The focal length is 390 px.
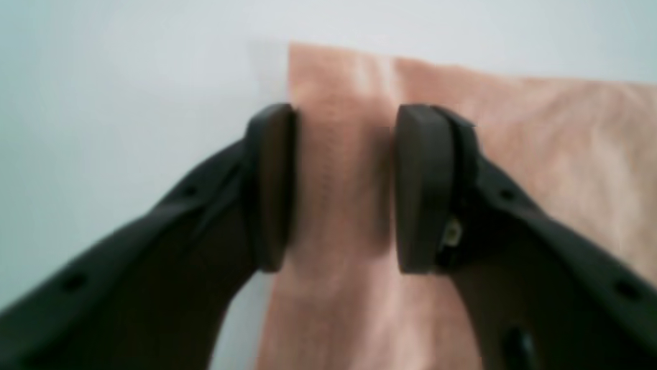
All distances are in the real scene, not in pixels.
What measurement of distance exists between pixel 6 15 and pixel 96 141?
0.06 meters

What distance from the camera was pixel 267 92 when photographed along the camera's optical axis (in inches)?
4.88

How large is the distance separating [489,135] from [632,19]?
6.7 centimetres

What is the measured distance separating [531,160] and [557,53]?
39 mm

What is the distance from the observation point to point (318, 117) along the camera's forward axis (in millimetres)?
108

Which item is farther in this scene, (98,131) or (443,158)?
(98,131)

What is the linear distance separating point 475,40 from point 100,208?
12.8cm

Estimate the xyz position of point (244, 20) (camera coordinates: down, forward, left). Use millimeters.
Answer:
(-55, 130, 28)

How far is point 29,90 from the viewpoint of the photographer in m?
0.13

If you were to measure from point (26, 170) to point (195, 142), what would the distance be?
54 mm

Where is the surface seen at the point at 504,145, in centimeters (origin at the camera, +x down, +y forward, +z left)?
(-1.2, 11.0, -5.1)

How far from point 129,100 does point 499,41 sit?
12.1 cm

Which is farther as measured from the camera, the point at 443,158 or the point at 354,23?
the point at 354,23

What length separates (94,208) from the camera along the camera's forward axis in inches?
4.81

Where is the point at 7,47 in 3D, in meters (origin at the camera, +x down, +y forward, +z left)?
(-0.047, 0.136, 0.110)

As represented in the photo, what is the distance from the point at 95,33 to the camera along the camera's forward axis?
5.27 inches

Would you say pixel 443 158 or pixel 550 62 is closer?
pixel 443 158

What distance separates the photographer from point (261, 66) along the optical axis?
126 millimetres

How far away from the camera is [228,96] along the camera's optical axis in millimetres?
125

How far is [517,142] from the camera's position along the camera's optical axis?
0.11 metres

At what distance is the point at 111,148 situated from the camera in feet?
0.41
